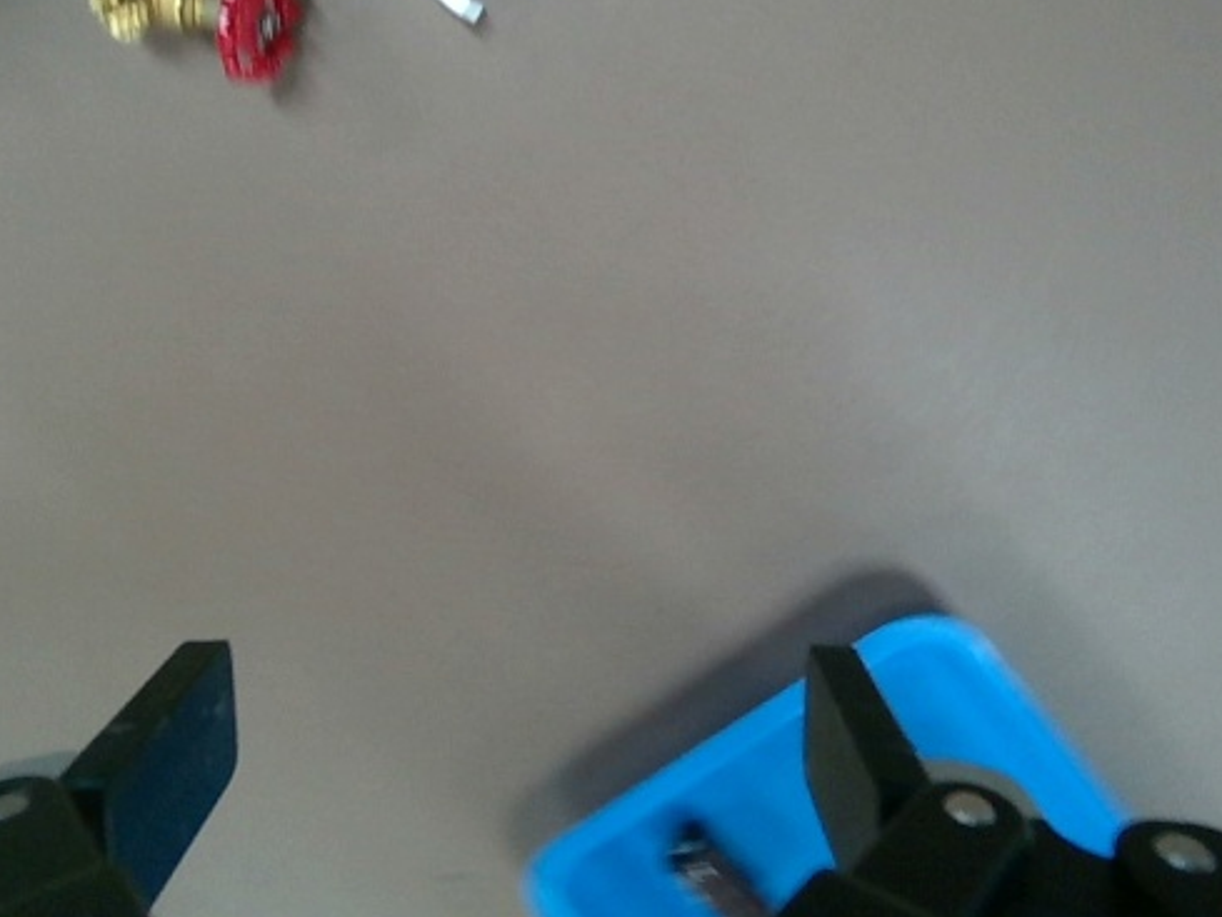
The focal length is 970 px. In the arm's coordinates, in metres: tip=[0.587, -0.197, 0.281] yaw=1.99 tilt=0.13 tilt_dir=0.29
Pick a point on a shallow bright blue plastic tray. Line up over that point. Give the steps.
Shallow bright blue plastic tray: pixel (963, 708)
Where the gripper would land: (567, 330)
Offset right in the picture ≈ 0.195 m
Offset up in the picture ≈ -0.200 m
Picture right, in the arm's axes = (cos(yaw), sin(yaw)) = (cos(1.99), sin(1.99)) = (-0.407, 0.913)
Picture up, in the arm's axes = (-sin(yaw), cos(yaw)) = (-0.913, -0.407)
Move = offset right × picture right + offset up × picture up = 0.195 × (-0.407, 0.913) + (-0.200) × (-0.913, -0.407) = (0.103, 0.259) m
New position = tip + move = (0.587, -0.197) + (0.103, 0.259) = (0.690, 0.062) m
Length of the move = √(0.103² + 0.259²) = 0.279 m
Lined up already (within 0.02 m)? 0.279 ≥ 0.02, so no
